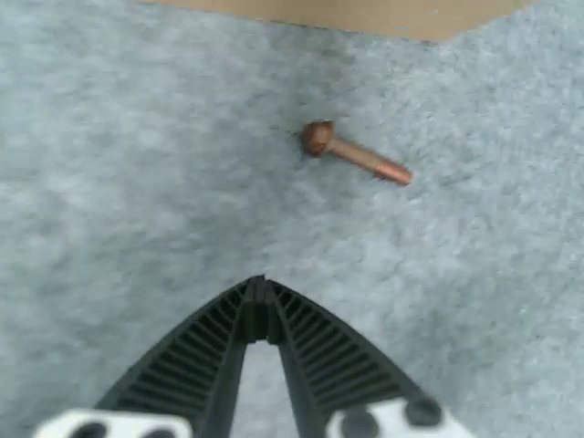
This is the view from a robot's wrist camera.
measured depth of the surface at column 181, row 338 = 9.5 centimeters
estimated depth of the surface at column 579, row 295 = 33.3 centimeters
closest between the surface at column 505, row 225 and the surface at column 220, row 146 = the surface at column 220, row 146
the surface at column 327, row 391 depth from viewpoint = 8.1 centimeters
